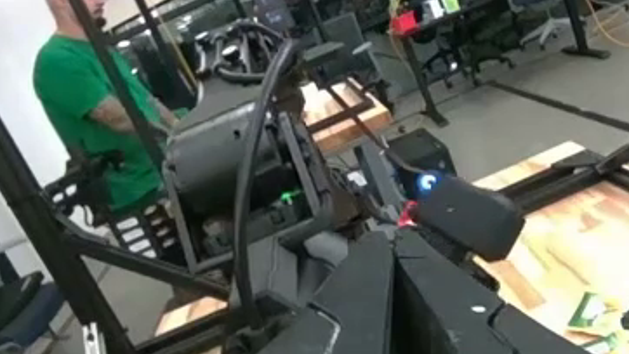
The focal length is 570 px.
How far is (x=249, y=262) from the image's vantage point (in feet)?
0.876

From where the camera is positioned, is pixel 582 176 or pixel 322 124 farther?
pixel 322 124

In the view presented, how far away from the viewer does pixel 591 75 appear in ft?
13.033

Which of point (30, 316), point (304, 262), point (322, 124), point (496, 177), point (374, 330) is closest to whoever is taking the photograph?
point (374, 330)

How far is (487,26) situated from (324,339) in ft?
17.793

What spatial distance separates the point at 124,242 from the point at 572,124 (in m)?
2.617

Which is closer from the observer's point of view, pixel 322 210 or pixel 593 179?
pixel 322 210

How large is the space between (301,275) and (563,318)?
380mm

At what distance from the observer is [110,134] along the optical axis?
1.958 meters

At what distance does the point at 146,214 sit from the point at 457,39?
386.0 cm

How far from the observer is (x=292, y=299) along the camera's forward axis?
26.2 cm

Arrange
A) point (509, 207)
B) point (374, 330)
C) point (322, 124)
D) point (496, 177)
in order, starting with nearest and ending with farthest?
point (374, 330) → point (509, 207) → point (496, 177) → point (322, 124)

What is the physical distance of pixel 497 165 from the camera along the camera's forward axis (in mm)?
3177

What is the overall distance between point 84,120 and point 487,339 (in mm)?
2030

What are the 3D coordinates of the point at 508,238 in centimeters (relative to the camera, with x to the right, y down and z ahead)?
(11.4, 3.6, 32.8)

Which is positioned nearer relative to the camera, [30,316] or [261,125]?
[261,125]

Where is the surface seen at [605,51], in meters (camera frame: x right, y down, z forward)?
(2.300, -0.995, 4.314)

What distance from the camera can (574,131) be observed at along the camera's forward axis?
3.164 meters

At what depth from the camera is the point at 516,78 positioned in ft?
15.383

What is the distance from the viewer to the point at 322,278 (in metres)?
0.292

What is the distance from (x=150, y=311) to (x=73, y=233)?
252.4 cm

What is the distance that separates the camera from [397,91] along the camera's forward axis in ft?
16.511

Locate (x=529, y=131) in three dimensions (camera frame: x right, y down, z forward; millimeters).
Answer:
(1344, -289, 3467)
